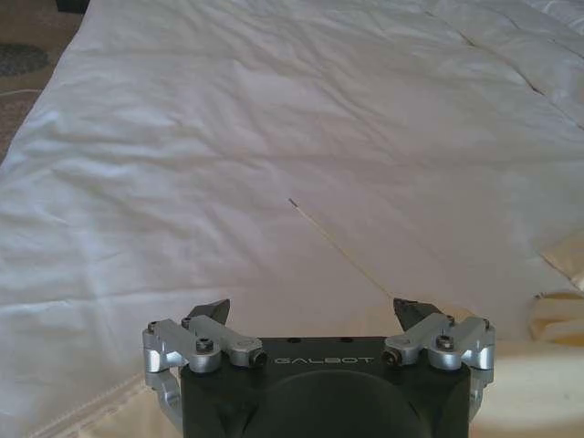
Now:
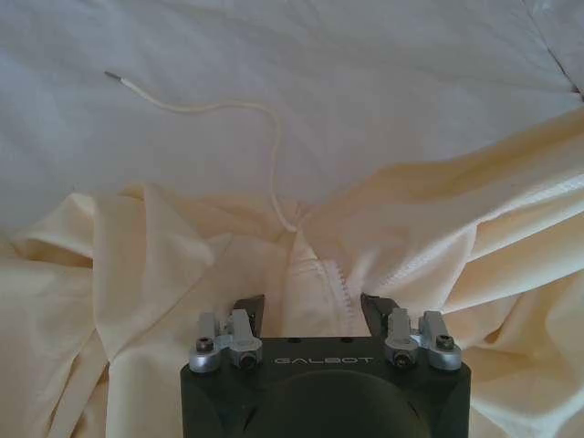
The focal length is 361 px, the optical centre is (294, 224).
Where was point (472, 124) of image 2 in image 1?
[532, 198]
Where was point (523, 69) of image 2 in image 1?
[562, 148]
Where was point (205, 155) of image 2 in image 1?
[352, 250]
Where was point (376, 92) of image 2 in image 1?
[450, 188]
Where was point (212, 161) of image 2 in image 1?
[357, 253]
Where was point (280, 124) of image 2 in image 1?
[392, 222]
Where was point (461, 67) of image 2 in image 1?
[509, 157]
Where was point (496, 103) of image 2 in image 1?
[548, 178]
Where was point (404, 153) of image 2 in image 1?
[485, 229]
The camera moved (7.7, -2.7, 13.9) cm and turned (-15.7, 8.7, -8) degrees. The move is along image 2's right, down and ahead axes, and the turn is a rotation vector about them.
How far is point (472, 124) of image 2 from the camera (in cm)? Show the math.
Same point in image 1: (532, 198)
Lens distortion: small
Without the rotation = (532, 198) rotated by (15.7, -8.7, 8) degrees = (476, 130)
Disparity in y = 130 - 124 = 6 px, too small to triangulate
Estimated depth ≈ 44.8 cm
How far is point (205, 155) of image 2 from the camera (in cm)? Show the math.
Same point in image 1: (352, 250)
Lens distortion: small
Without the rotation = (352, 250) rotated by (15.7, -8.7, 8) degrees = (300, 155)
Disparity in x = 300 - 205 = 95 px
Pixels from centre = 300 - 294 = 6 px
Depth = (focal length * move right - pixels from centre * move ahead) / disparity = (361 * 7.7 - 6 * 13.9) / 95 = (2779.7 - 83.4) / 95 = 2696.3 / 95 = 28.4 cm
